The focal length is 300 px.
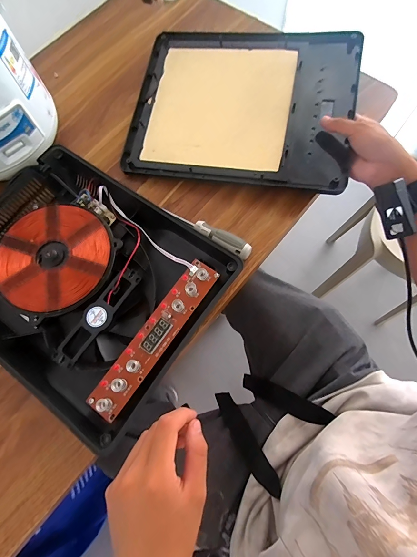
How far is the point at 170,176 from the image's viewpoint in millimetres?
467

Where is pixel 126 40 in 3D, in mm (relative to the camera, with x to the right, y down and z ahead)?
(-164, -476, 592)

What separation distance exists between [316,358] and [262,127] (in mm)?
389

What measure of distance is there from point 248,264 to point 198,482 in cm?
26.8

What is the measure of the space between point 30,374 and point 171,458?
21.7 centimetres

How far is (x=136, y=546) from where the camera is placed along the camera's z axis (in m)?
0.218

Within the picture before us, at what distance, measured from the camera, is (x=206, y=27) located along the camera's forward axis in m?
0.592

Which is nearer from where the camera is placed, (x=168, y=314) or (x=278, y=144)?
(x=168, y=314)

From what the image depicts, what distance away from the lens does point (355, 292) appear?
41.28 inches

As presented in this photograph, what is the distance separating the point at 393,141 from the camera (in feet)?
1.243

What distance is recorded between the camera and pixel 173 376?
1052 mm

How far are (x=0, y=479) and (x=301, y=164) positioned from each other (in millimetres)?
567

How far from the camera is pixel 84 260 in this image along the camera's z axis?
385 millimetres

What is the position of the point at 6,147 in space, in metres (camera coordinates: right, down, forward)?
(-0.291, -0.189, 0.425)

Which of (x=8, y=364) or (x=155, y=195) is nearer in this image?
(x=8, y=364)

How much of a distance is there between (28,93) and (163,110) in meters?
0.196

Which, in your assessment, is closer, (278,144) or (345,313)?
(278,144)

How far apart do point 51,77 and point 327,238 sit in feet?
3.280

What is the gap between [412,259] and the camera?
37.6 cm

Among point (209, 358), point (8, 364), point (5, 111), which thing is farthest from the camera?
point (209, 358)

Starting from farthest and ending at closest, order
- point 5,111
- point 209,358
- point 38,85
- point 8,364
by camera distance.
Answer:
point 209,358
point 38,85
point 5,111
point 8,364

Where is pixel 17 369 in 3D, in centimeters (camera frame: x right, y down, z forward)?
(-22.5, 10.8, 34.8)

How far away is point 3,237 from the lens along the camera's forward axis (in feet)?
1.312
